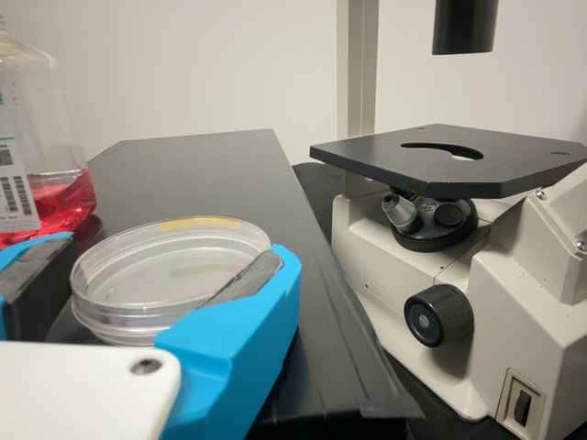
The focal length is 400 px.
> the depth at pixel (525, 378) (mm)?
263 mm.
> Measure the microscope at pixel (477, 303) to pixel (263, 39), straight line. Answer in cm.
82.2 cm.
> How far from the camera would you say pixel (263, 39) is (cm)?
92.5 cm.
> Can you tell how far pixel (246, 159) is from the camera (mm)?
451 mm.
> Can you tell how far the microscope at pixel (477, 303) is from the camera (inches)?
11.2 in.
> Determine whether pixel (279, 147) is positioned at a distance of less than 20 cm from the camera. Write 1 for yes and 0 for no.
0
